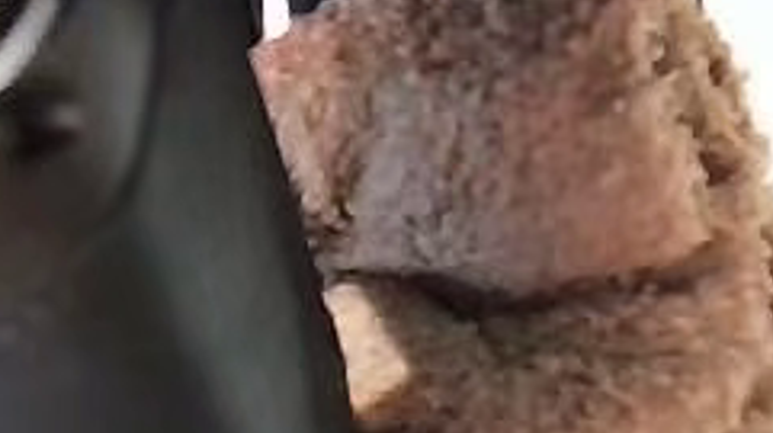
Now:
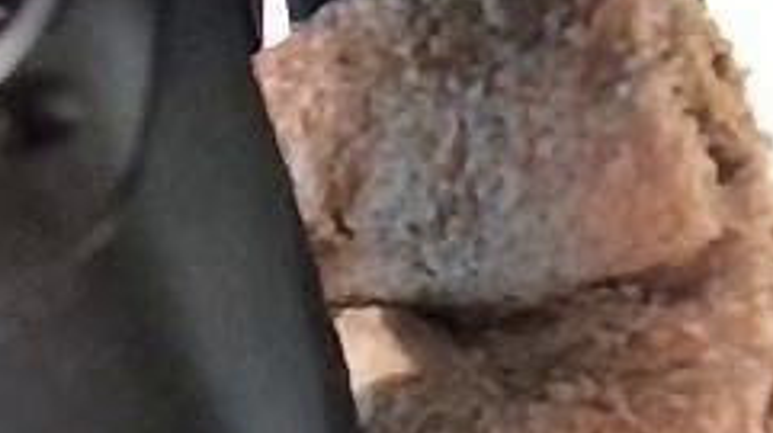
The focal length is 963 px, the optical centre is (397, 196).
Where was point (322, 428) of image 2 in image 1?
on the gripper
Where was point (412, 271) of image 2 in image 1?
moved
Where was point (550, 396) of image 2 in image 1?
moved
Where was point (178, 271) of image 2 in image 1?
on the gripper
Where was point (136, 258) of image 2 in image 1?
on the gripper
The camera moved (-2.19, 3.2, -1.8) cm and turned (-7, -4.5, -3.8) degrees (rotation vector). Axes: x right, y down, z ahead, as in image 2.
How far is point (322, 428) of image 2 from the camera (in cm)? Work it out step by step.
In image 1: it moves with the camera, so can't triangulate
Depth ≈ 7.5 cm
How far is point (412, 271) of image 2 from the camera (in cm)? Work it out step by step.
In image 1: it moved, so can't triangulate
Depth ≈ 8.4 cm
